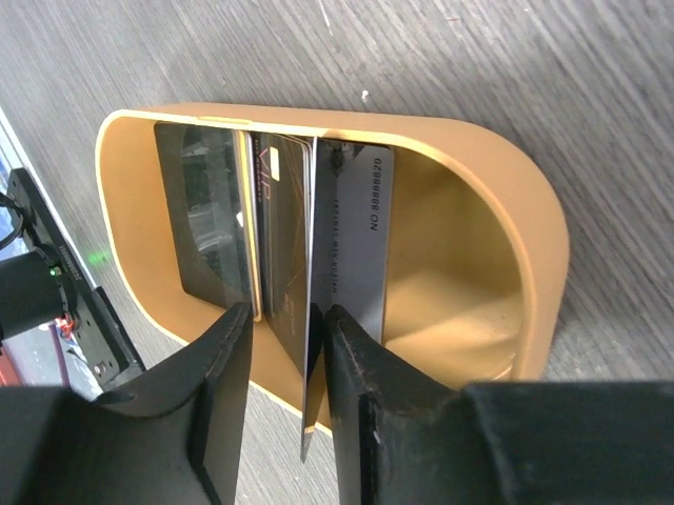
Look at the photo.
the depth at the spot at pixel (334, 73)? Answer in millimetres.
158
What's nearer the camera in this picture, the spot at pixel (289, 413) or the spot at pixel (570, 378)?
spot at pixel (570, 378)
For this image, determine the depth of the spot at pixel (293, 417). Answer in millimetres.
240
